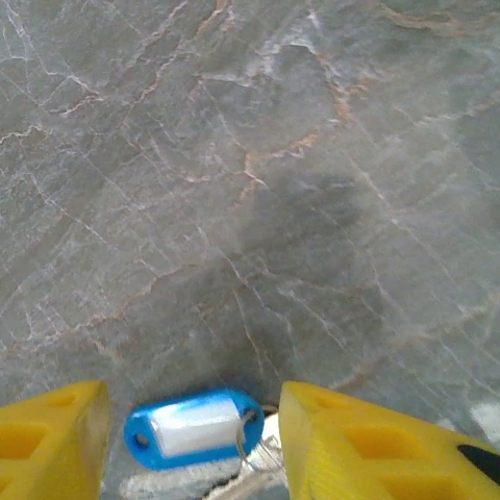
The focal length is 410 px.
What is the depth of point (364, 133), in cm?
11.2
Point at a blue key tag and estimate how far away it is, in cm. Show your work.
Position in the image: (183, 431)
Edges: (125, 440), (263, 417)
Size in pixels = √((263 - 125)² + (440 - 417)²) = 140 px
Physical size ≈ 4.6 cm
Depth = focal length × physical size / size in pixels = 410 × 4.6 / 140 = 13.5 cm
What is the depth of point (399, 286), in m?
0.11
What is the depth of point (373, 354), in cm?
11.6
